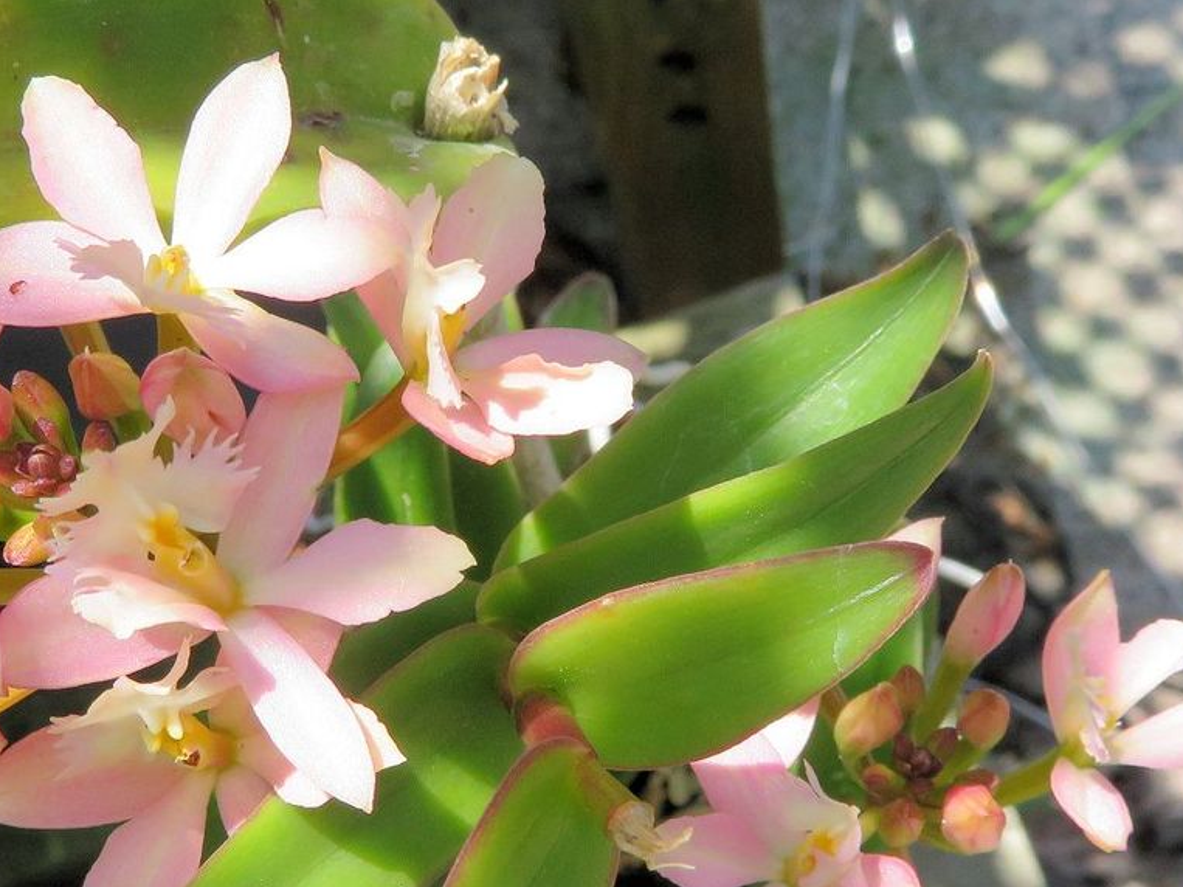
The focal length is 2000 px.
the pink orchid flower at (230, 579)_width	4 cm
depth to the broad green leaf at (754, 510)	24 cm
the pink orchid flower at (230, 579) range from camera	22 cm
